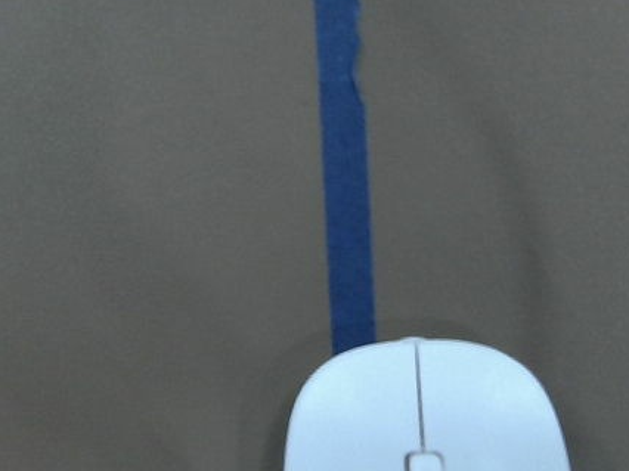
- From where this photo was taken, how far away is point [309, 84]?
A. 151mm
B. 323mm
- A
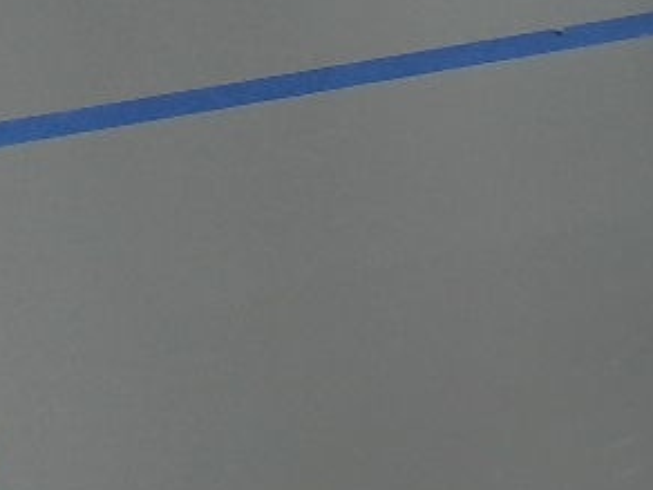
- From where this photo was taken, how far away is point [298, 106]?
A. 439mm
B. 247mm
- A
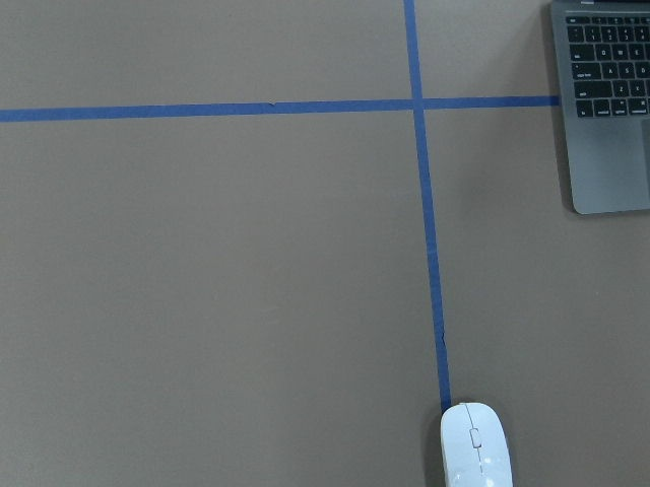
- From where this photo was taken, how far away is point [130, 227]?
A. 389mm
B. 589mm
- A
